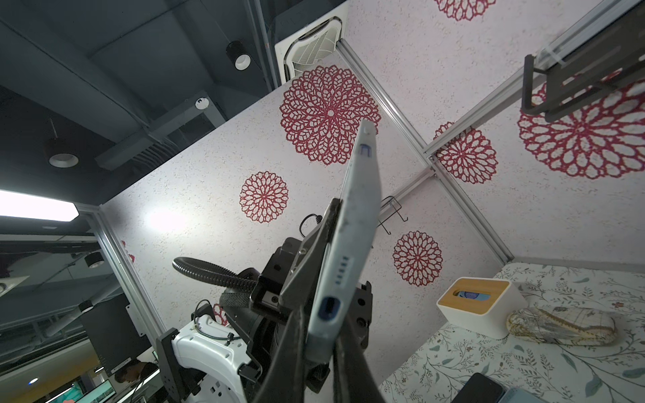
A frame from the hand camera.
gripper move toward the charging port - Right 0.3 cm, up 2.5 cm and back 1.3 cm
the phone case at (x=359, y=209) left/right from fingers - Right 1.1 cm
depth reading for the phone case - 6.0 cm
Vertical direction from the gripper's centerline to the phone case in wrist view - Up
